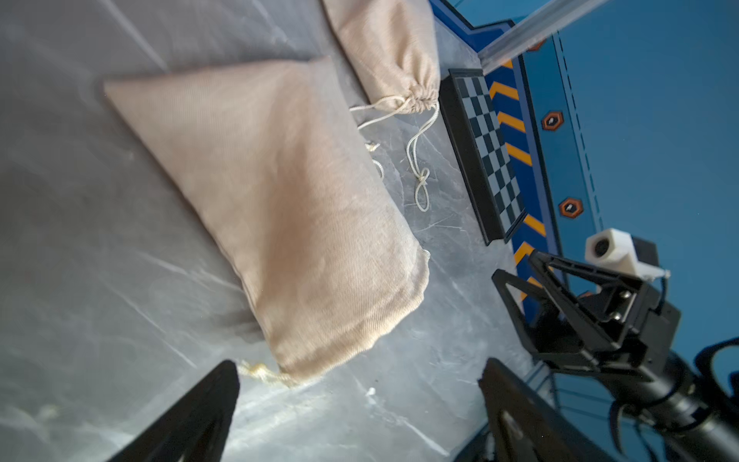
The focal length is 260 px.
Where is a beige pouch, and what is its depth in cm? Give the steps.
Pixel: (250, 133)
Endpoints: (210, 232), (362, 139)
Size in the image = sqrt((362 - 210)^2 + (232 - 139)^2) = 178 px
True size: about 14.3 cm
Depth = focal length * true size / size in the image = 260 * 14.3 / 178 = 20.9 cm
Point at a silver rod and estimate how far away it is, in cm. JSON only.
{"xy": [499, 50], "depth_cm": 67.9}
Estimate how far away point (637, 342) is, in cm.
19.3
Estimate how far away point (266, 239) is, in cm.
20.2
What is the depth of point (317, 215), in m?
0.193
